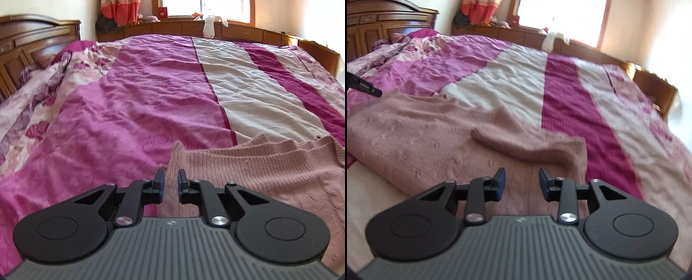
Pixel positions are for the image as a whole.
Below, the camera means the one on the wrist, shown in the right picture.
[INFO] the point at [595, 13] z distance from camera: 1.9 m
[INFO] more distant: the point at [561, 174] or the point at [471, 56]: The point at [471, 56]
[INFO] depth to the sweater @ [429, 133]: 0.2 m
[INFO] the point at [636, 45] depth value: 1.9 m
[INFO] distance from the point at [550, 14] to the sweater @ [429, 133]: 2.8 m
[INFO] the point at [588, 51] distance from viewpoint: 1.9 m
